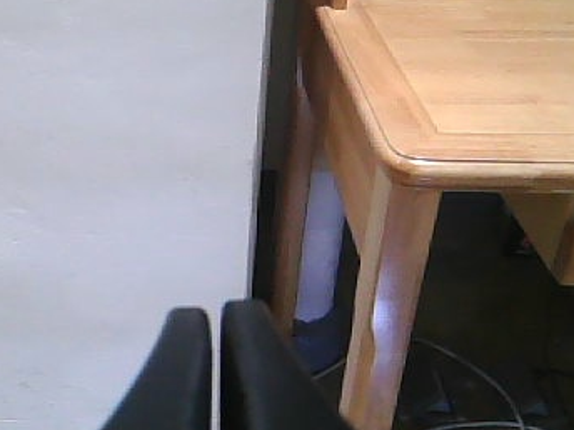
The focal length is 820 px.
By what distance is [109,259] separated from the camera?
3.070 feet

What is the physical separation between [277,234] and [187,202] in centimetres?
29.2

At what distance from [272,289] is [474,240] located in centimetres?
66.1

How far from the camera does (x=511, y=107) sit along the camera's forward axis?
655 millimetres

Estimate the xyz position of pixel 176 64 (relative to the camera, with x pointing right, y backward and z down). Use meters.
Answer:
(-0.111, -0.813, -0.151)

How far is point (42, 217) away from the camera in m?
0.89

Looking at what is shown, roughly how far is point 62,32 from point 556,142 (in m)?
0.46

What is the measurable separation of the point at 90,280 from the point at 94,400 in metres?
0.19

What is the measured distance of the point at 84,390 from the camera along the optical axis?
3.420 feet

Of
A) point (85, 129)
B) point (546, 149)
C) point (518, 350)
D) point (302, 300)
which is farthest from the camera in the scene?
point (518, 350)

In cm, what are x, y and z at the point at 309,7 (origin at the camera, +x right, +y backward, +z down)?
(2.4, -86.5, -21.9)

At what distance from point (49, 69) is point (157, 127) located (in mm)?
126

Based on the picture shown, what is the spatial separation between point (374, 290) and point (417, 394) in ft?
2.56

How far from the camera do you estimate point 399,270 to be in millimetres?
650

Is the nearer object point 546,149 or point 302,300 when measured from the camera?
point 546,149

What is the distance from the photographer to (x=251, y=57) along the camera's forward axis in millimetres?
820

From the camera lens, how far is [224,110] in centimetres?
85.0

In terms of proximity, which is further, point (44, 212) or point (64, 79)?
point (44, 212)

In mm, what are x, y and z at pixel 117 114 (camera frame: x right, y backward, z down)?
(-174, -836, -103)

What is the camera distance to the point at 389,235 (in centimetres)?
63.2

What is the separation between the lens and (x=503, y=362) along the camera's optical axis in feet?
4.89

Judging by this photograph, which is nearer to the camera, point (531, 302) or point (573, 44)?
point (573, 44)

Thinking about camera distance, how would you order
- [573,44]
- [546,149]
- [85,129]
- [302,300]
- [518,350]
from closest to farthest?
[546,149], [573,44], [85,129], [302,300], [518,350]
